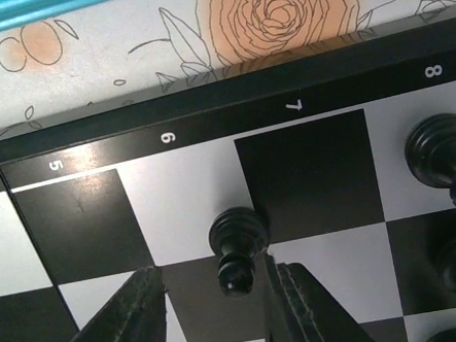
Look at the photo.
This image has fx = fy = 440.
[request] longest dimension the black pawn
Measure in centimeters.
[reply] ~2.2 centimetres.
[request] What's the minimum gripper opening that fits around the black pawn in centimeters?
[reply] ~1.2 centimetres.
